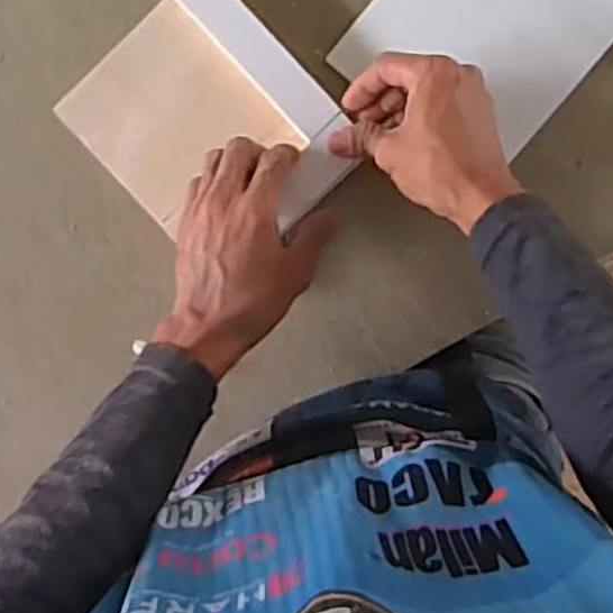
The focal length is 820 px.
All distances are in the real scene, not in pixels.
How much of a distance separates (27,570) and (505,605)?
0.24 metres

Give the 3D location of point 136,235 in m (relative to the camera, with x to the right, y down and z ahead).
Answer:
(-0.125, -0.052, 0.610)

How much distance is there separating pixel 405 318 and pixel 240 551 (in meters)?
0.24

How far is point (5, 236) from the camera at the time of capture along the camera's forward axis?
0.62 meters

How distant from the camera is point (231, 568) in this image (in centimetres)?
42.6

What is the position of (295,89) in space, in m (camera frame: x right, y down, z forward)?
(-0.007, -0.149, 0.572)

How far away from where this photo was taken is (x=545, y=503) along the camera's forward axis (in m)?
0.42

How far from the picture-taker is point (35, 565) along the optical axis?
422 mm

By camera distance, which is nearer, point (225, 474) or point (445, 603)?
point (445, 603)

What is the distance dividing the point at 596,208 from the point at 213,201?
284 mm

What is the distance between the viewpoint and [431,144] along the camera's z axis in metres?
0.50

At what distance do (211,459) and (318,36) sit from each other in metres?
0.31

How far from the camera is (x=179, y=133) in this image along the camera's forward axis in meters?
0.60

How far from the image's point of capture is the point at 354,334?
2.020 ft

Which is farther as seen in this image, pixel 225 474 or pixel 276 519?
pixel 225 474

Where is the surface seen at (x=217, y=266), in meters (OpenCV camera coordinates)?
(-0.055, -0.024, 0.506)

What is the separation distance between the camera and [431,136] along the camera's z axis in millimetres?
500

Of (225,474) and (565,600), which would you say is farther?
(225,474)

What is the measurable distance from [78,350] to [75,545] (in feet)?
0.70

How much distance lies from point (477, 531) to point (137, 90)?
38.9cm

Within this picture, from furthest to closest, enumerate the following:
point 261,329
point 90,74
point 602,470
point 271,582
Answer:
point 90,74
point 261,329
point 602,470
point 271,582

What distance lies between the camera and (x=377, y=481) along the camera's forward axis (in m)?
0.46

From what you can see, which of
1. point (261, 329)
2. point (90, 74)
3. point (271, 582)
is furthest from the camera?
point (90, 74)
